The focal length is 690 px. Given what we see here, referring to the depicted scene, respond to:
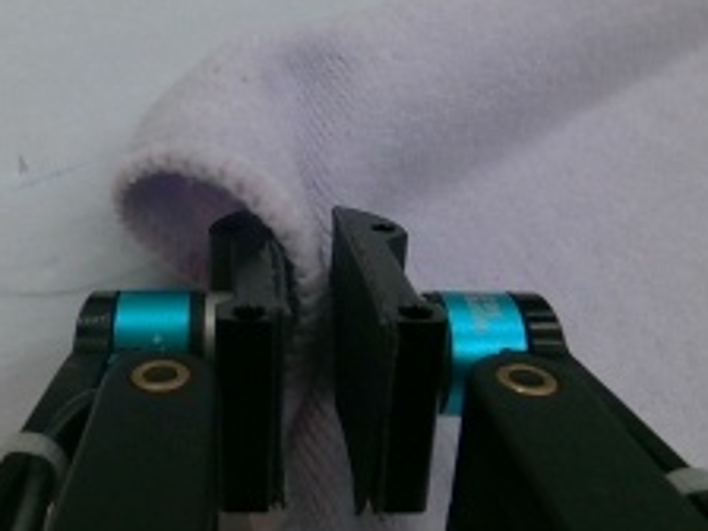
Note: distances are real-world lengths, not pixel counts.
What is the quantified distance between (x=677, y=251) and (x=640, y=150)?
0.081ft

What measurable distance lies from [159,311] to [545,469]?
4.3cm

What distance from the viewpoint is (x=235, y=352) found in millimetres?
74

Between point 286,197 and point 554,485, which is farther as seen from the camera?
point 286,197

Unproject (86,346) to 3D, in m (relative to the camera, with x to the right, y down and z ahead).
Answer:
(-0.031, 0.009, 0.076)

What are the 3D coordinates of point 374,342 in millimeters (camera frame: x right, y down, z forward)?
(2, 9, 80)

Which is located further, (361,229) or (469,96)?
(469,96)

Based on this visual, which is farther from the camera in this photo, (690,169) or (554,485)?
(690,169)

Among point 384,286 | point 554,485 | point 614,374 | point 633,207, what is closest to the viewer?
point 554,485

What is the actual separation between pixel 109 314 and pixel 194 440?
0.079ft

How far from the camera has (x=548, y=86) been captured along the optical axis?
5.70 inches

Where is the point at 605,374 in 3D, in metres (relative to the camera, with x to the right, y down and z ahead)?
(0.041, 0.018, 0.126)

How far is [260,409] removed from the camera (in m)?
0.076

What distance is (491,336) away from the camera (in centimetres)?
8.3

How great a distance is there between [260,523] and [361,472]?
0.014 meters

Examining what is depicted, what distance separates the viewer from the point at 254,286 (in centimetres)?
8.0

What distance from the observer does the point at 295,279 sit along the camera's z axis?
0.092 meters

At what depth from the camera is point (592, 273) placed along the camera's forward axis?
0.136 metres

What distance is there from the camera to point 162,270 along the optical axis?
0.313ft

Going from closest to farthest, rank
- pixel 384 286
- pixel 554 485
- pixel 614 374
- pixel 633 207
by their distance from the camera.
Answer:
1. pixel 554 485
2. pixel 384 286
3. pixel 614 374
4. pixel 633 207

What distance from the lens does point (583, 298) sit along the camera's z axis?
0.435 feet

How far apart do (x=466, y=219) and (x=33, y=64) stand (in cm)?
8.8

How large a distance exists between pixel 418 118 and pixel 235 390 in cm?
6.6
